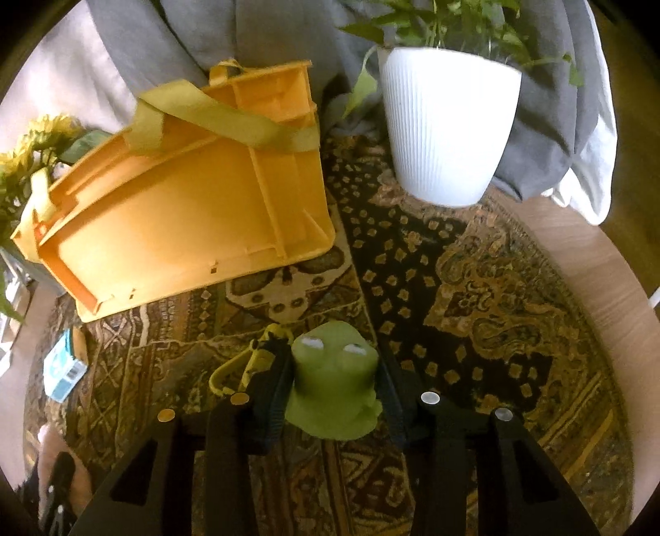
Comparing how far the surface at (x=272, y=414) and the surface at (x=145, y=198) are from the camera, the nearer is the surface at (x=272, y=414).
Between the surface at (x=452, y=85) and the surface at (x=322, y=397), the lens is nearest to the surface at (x=322, y=397).
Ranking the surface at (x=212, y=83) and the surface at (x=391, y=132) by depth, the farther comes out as the surface at (x=391, y=132).
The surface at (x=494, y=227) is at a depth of twenty-one centimetres.
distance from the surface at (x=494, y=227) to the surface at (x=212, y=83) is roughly twenty-five centimetres
